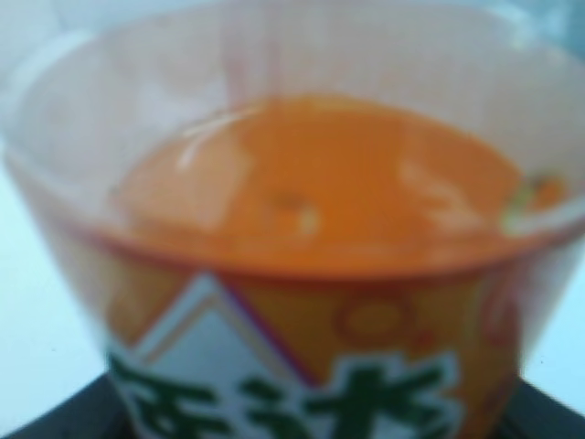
So how far is the spot at pixel column 8, row 367 from the spot at pixel column 495, row 426?
A: 34.7cm
B: 20.3cm
B
Tell me the distance from the viewpoint to the spot at pixel column 541, row 361.
A: 11.5cm
B: 18.1cm
C: 4.6cm
D: 7.3cm
B
From the camera, how far is the spot at pixel column 29, row 274?
A: 23.1cm
B: 10.7cm
C: 49.8cm
D: 5.0cm
A
the depth at the spot at pixel column 118, row 413?
A: 7.3cm
B: 5.1cm
A
Not the pixel distance, the real one: how far is the spot at pixel column 30, row 407 from the spot at pixel column 29, row 274?
A: 7.2cm
B: 3.8cm
A
distance from camera to the spot at pixel column 495, row 426?
A: 7.1cm
B: 21.5cm
C: 12.3cm
D: 37.5cm
A
What is the depth value of the spot at pixel column 51, row 413?
A: 3.6cm
B: 7.3cm
B
Find the distance between the spot at pixel column 30, row 407 and the camera.
A: 9.2cm
B: 18.3cm
B
